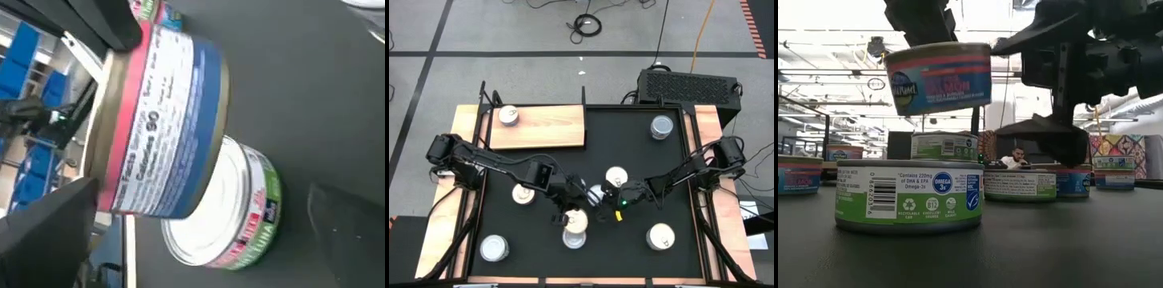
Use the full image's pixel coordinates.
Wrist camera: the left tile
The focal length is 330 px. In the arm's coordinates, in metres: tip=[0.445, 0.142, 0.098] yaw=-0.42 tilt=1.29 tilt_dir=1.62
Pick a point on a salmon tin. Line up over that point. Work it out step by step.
Salmon tin: at (163, 123)
Where the gripper would land: (373, 246)
Error right in the image ~ 0.006 m (measured parallel to the ground, though from here the point appears left of the landing spot)
Error up in the image ~ 0.017 m
Image right, in the arm's axes = (cos(yaw), sin(yaw)) = (cos(-0.42), sin(-0.42)) = (0.913, -0.408)
Image up, in the arm's axes = (-sin(yaw), cos(yaw)) = (0.408, 0.913)
Move = error right * image right + error up * image up = 0.006 * (0.913, -0.408) + 0.017 * (0.408, 0.913) = (0.012, 0.013) m
New position = tip + move = (0.445, 0.142) + (0.012, 0.013) = (0.457, 0.155) m
Distance to move = sqrt(0.012**2 + 0.013**2) = 0.018 m
Already lined up (within 0.02 m)? 0.018 < 0.02, so yes
